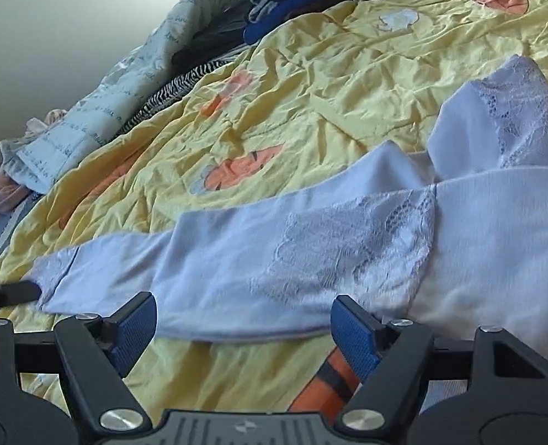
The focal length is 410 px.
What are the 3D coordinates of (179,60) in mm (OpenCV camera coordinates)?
(-217, -377, 890)

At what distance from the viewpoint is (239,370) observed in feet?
0.68

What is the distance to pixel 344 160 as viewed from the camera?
0.30 metres

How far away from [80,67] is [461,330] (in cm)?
208.8

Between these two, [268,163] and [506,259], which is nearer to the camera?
[506,259]

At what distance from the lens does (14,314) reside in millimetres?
370

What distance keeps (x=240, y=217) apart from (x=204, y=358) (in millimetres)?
117

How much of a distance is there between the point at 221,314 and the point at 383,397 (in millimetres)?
184

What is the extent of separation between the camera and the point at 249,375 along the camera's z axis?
204 mm

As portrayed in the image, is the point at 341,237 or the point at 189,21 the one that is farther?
the point at 189,21

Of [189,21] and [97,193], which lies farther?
[189,21]

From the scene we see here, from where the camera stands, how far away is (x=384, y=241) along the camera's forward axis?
0.680ft

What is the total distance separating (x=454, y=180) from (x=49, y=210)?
563 mm

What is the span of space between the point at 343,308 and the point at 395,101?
0.24 meters

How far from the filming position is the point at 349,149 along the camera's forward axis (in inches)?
11.99

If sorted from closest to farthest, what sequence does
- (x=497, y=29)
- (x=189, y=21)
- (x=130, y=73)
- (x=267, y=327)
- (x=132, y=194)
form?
(x=267, y=327) → (x=497, y=29) → (x=132, y=194) → (x=189, y=21) → (x=130, y=73)

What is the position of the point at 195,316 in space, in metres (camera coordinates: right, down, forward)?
(-0.049, 0.059, 0.250)

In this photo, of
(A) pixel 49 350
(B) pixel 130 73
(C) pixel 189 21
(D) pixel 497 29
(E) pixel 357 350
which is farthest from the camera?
(B) pixel 130 73

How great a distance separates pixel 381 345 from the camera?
0.10m

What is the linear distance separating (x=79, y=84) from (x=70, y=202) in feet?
5.11

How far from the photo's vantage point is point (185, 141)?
1.599 feet

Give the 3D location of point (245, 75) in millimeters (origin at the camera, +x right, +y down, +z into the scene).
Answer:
(-37, -200, 535)

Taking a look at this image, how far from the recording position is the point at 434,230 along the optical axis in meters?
0.19
